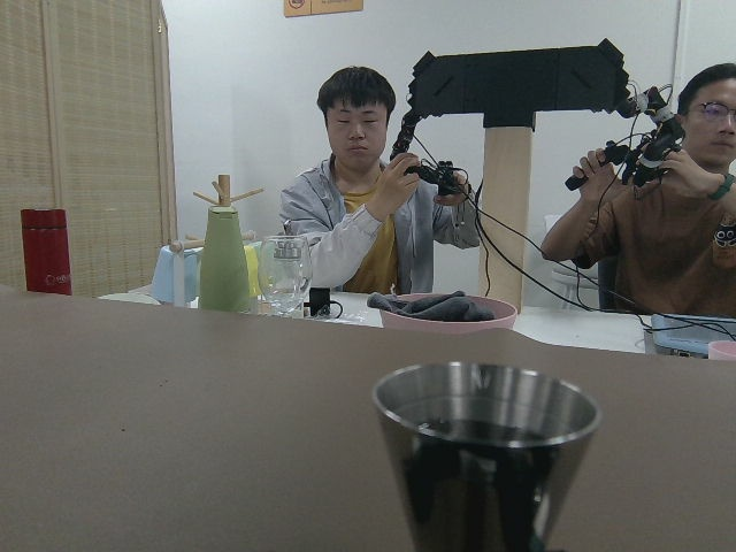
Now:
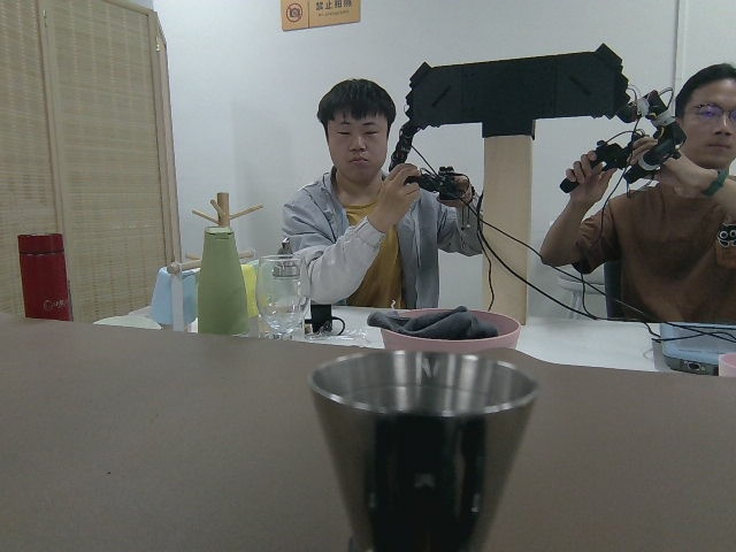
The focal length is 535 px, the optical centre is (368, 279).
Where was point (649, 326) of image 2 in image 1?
[641, 317]
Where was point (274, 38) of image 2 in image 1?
[276, 24]
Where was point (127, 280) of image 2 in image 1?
[124, 261]
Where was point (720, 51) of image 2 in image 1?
[722, 50]
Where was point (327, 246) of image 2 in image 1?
[324, 233]
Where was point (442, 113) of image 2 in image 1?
[444, 102]
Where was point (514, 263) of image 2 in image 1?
[511, 254]
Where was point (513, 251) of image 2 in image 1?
[510, 242]
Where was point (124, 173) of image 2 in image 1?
[123, 154]
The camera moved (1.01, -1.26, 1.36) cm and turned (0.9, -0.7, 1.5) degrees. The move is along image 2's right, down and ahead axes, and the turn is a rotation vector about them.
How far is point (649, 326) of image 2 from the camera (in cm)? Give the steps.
Match in image 1: (641, 317)
Lens distortion: small
Corrected for the turn = (641, 317) rotated by (-0.9, 0.7, -1.5) degrees = (651, 318)
Shift in y = 318 - 326 = -8 px, too small to triangulate
Depth: about 110.9 cm
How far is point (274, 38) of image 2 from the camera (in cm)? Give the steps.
Match in image 1: (276, 24)
Lens distortion: small
Corrected for the turn = (276, 24) rotated by (-0.9, 0.7, -1.5) degrees = (277, 37)
Shift in x = 277 - 274 = 3 px, too small to triangulate
Depth: about 252.9 cm
